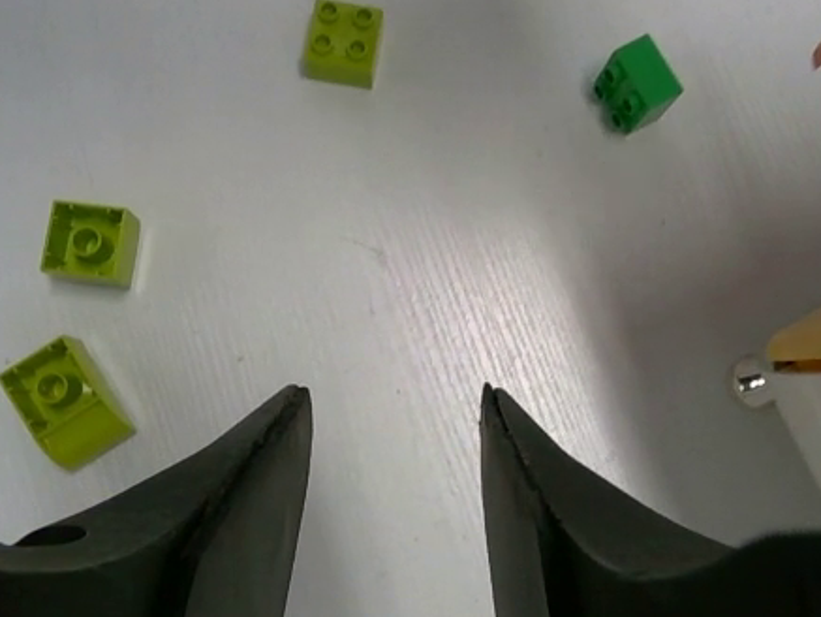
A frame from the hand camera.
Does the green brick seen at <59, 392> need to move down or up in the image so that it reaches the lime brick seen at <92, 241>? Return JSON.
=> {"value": "up"}
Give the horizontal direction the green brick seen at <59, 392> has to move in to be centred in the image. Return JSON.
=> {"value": "right"}
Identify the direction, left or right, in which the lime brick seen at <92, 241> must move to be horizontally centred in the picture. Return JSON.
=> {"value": "right"}
